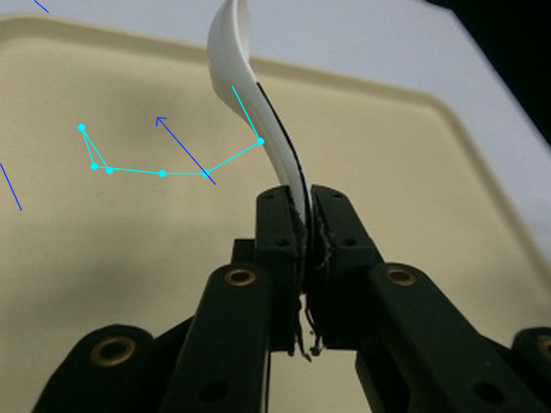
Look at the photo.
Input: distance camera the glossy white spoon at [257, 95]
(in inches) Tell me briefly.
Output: Close to 4.0 inches.
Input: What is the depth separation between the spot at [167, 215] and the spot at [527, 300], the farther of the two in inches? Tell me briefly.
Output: By about 4.1 inches.
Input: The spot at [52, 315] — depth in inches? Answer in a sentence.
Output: Its depth is about 5.5 inches.
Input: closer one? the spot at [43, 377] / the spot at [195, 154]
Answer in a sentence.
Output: That's the spot at [43, 377].
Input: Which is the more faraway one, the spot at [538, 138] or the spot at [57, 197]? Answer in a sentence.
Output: The spot at [538, 138] is further away.
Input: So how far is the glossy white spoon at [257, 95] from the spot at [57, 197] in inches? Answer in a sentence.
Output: That's roughly 4.5 inches.
